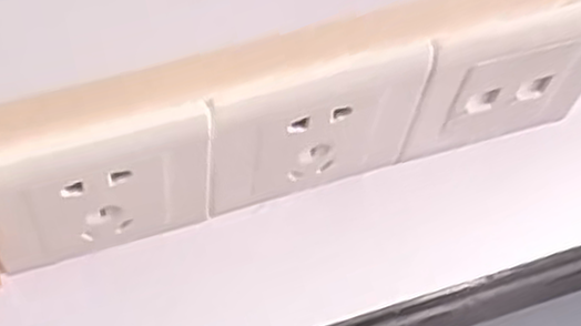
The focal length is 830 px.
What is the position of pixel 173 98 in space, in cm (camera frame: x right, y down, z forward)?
(-4.0, -2.2, 28.3)

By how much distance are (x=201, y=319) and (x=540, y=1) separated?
1.302ft

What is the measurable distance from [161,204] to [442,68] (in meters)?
0.12

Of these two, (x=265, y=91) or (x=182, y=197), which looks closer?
(x=265, y=91)

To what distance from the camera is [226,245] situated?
632 mm

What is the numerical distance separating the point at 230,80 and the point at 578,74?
0.16m

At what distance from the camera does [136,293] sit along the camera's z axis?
62.4cm

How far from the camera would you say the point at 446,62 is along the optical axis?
0.32 metres

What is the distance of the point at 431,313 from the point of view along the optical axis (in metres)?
0.62

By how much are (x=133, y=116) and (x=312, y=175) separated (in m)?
0.10

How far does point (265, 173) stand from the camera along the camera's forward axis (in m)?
0.34

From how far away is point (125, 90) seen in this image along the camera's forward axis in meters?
0.28

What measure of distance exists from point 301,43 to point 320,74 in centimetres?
1.5

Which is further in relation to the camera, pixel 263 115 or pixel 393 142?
pixel 393 142

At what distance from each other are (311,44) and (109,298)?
1.254 feet

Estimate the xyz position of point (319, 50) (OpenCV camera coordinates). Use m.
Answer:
(0.010, -0.040, 0.298)

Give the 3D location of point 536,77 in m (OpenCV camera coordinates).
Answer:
(0.102, -0.036, 0.355)

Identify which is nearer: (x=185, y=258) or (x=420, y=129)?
(x=420, y=129)

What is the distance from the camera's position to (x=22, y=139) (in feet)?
0.88

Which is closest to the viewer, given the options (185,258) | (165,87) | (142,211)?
(165,87)

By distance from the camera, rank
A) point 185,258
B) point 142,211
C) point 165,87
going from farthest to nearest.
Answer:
point 185,258 → point 142,211 → point 165,87

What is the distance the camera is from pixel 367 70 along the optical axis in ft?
1.01

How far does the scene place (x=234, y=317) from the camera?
2.099ft
